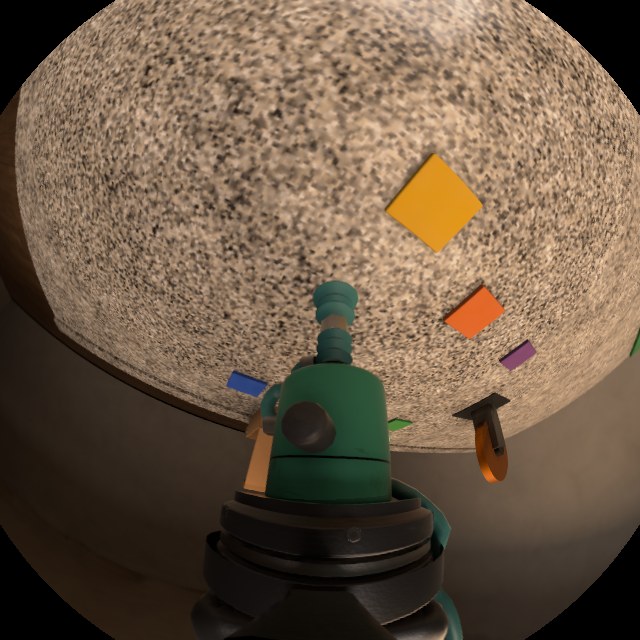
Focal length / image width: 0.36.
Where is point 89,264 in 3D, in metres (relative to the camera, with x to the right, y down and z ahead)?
(-0.373, -0.090, 0.227)

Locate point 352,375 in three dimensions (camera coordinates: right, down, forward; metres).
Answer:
(0.010, 0.017, 0.069)

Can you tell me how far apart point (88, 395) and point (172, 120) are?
5.154 m

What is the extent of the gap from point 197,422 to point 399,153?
15.519ft

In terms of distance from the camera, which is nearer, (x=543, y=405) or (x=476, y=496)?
(x=543, y=405)

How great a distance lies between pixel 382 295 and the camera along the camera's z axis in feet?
0.824

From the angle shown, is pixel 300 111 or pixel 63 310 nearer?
pixel 300 111

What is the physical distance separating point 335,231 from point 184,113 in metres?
0.185

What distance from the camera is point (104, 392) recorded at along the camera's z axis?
2817mm

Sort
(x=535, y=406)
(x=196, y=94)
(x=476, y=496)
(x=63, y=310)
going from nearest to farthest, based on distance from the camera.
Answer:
(x=196, y=94)
(x=63, y=310)
(x=535, y=406)
(x=476, y=496)

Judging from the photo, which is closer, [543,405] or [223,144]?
[223,144]

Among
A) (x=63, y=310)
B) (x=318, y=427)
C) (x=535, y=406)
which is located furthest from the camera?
(x=535, y=406)

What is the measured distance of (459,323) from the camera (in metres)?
0.263

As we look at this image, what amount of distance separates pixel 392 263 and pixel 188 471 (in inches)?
180.02

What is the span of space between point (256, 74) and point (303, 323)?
27.6cm

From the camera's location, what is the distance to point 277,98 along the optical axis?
0.378 ft

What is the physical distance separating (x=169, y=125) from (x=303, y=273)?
0.685ft

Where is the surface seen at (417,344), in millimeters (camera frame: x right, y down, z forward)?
(141, 35, 309)

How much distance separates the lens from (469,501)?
163.2 cm

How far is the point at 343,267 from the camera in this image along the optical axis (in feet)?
0.751

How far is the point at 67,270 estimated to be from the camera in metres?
0.232

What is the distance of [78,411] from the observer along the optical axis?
225.8 cm

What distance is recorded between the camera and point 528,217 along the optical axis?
0.507ft
